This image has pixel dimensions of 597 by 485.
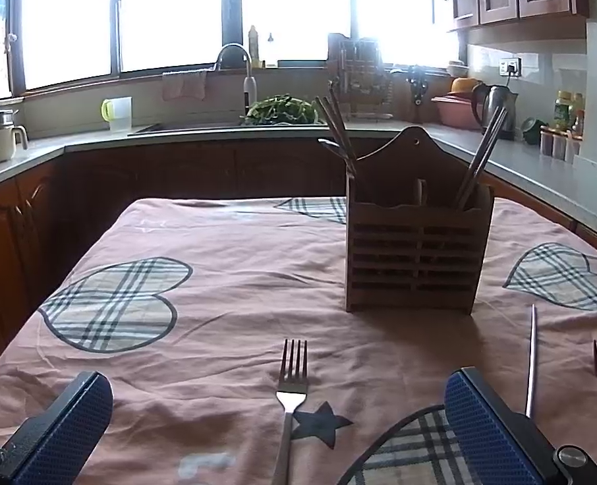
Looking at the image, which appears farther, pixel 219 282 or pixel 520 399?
pixel 219 282

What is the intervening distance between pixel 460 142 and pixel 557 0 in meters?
0.62

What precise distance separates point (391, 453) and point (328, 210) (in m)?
0.52

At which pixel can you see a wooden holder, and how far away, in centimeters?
[416,257], 39.0 centimeters

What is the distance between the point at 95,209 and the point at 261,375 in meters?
1.46

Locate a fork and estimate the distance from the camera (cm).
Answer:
(284, 431), 26.0 cm

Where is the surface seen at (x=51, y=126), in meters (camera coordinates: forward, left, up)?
(1.888, 1.352, 0.658)

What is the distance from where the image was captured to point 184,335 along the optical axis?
363 millimetres

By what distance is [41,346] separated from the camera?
32.2 centimetres

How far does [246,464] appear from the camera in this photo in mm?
233

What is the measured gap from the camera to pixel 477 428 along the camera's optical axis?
0.280ft

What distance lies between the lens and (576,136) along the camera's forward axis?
3.339ft

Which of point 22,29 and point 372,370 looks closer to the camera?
point 372,370

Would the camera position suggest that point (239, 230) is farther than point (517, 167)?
No

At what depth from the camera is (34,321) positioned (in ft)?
1.21

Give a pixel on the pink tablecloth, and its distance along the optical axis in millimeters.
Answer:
(188, 348), 342 millimeters

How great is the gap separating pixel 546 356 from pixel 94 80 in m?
2.33

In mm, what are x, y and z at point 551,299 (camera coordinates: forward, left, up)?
(422, -307, -66)

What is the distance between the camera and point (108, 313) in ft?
1.27

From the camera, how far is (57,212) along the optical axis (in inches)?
54.54
